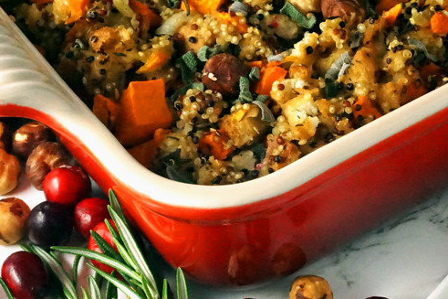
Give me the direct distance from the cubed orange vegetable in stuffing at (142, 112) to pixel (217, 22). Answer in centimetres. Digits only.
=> 3.7
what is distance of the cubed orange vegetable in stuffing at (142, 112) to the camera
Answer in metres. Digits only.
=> 0.357
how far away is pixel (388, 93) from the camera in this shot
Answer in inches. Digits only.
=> 14.0
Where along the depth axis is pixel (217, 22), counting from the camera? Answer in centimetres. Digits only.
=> 36.9
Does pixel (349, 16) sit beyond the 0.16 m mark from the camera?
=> yes
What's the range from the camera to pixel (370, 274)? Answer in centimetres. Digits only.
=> 37.5
